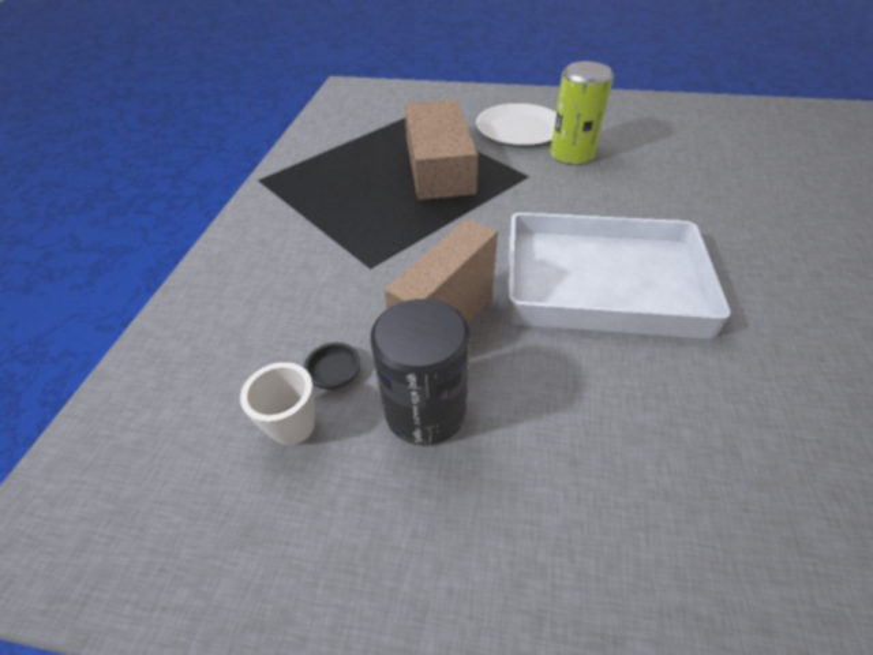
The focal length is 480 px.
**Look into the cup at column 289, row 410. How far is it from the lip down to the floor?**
4.8 cm

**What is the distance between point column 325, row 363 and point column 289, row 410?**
10.2 cm

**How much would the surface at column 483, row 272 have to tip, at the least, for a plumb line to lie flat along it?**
0 degrees

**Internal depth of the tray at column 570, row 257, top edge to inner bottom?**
2.6 cm

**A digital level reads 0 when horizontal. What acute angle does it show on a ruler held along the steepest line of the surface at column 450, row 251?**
0 degrees

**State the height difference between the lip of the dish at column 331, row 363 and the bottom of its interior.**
0.9 cm

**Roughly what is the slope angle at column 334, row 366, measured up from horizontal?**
0 degrees

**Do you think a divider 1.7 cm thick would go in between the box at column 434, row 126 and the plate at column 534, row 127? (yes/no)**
Yes

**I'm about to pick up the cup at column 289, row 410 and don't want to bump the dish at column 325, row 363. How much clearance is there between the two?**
1.8 cm

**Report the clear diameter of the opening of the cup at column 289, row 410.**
4.7 cm

